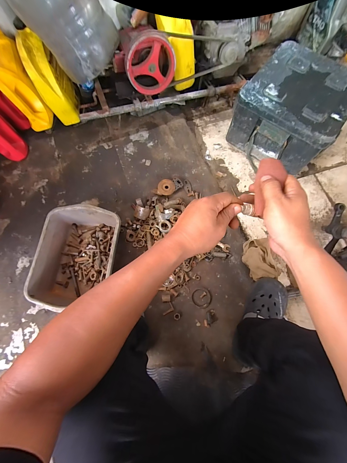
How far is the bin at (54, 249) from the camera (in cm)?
71.6
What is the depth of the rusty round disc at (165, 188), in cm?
83.3
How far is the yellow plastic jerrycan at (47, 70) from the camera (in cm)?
78.5
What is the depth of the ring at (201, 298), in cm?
71.2
